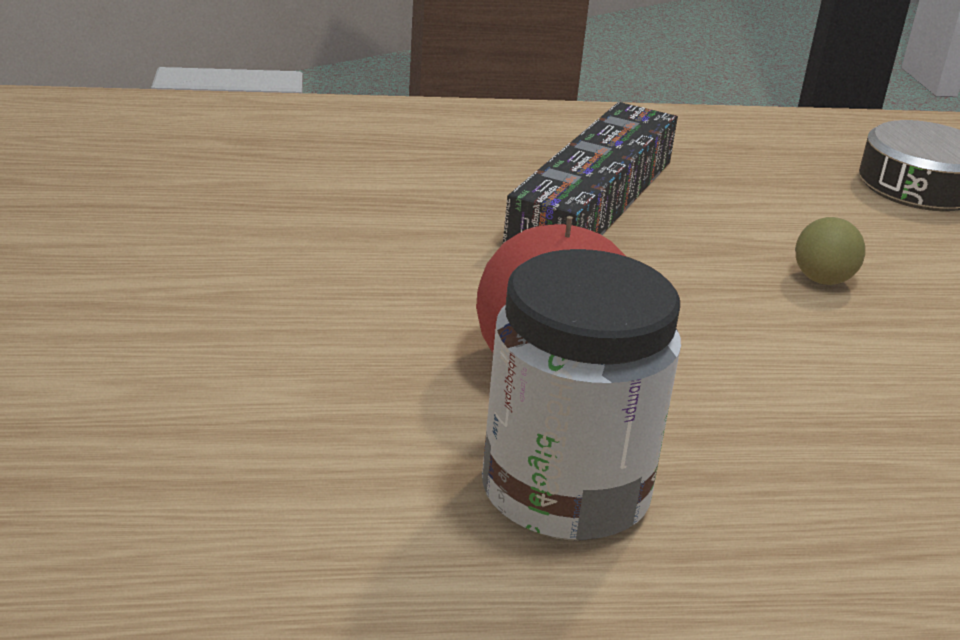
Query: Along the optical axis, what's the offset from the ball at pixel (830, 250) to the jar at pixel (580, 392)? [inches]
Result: -9.1
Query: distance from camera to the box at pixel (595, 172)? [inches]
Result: 28.7
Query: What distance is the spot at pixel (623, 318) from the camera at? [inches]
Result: 17.7
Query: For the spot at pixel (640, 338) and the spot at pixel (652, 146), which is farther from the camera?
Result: spot at pixel (652, 146)
